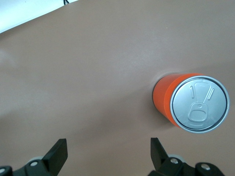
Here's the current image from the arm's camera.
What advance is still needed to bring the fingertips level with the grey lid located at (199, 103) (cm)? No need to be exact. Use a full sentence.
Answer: Projected onto the approach axis, the distance from the fingertips to the grey lid located at (199, 103) comes to 23 cm.
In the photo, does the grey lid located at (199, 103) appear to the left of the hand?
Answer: No.
